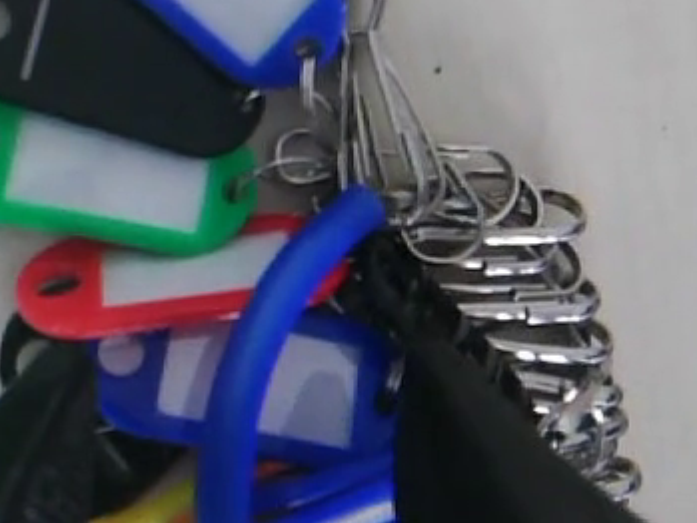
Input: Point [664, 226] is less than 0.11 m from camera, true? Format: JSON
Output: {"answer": false}
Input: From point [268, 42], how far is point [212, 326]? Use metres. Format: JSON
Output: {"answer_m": 0.039}
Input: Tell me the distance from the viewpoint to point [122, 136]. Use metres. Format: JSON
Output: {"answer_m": 0.126}
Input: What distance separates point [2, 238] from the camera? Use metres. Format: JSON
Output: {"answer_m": 0.143}
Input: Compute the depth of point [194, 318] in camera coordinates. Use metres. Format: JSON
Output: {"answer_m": 0.132}
